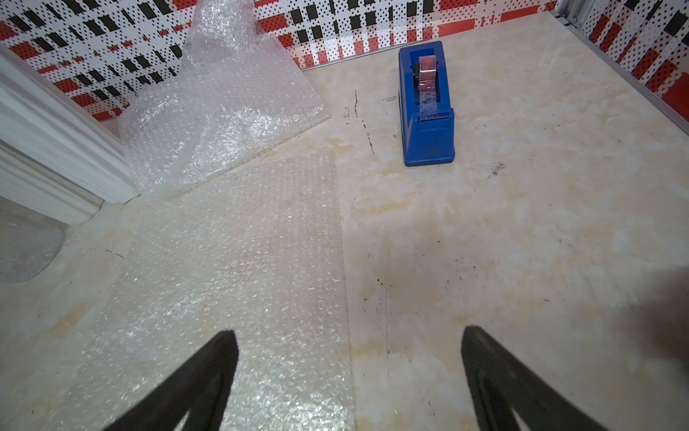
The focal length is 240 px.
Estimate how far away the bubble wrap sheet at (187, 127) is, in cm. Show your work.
True span: about 29.7 cm
Edges: (125, 158), (301, 73)
Span in the image = sqrt((301 - 125)^2 + (158 - 73)^2) = 195 px
Depth = focal length * true span / span in the image = 240 * 29.7 / 195 = 36.6 cm
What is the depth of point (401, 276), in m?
0.255
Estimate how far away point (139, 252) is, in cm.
34.0
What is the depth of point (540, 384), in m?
0.067
